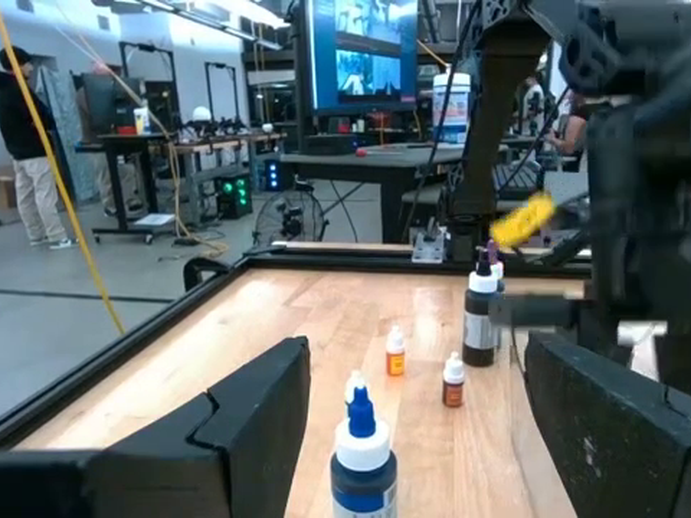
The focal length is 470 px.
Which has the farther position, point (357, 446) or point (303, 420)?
point (357, 446)

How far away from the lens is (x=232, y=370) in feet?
1.574

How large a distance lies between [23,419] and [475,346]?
407mm

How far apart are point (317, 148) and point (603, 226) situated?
1.059 metres

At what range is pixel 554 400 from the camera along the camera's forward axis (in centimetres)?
8.8

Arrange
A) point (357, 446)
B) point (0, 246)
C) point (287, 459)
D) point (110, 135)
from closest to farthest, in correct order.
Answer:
point (287, 459)
point (357, 446)
point (110, 135)
point (0, 246)

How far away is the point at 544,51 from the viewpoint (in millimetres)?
493

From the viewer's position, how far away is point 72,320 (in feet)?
8.458

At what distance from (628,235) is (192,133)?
4.054 m

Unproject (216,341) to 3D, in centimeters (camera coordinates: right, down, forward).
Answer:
(-14.7, 9.5, 54.2)

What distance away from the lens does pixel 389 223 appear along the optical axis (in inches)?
45.63

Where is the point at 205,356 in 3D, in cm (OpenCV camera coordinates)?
(-15.0, 10.5, 50.9)

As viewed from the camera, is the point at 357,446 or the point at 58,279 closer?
the point at 357,446

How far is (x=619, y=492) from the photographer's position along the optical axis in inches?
2.71

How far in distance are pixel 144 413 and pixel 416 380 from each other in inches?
9.71

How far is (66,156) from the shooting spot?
193.22 inches

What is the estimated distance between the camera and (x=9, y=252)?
3.912 m

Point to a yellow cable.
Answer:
(46, 144)
